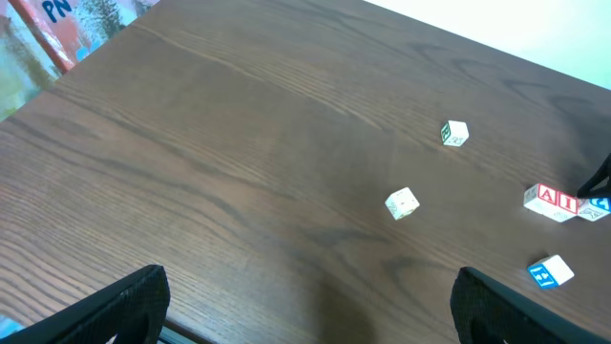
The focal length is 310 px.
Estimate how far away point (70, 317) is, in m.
0.06
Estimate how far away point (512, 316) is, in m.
0.07
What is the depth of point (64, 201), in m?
0.40
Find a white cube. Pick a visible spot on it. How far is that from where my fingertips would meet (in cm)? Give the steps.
Where the fingertips would meet: pixel (305, 281), depth ≈ 9.5 cm
White cube: pixel (402, 204), depth ≈ 42.5 cm
Ahead = object depth − fingertip depth = 42.5 − 9.5 = 33.0 cm
Right of the fingertips ≈ 13.0 cm
Down from the fingertips ≈ 1.0 cm
Total distance = √(ahead² + right² + down²) = √(33.0² + 13.0² + 1.0²) = 35.5 cm
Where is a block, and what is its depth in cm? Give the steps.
Location: (550, 271)
Edges: (536, 281), (565, 262)
Apparent size = √((565 − 536)² + (281 − 262)²) = 35 px
True size ≈ 4.3 cm
Depth = focal length × true size ÷ apparent size = 310 × 4.3 ÷ 35 = 38.1 cm
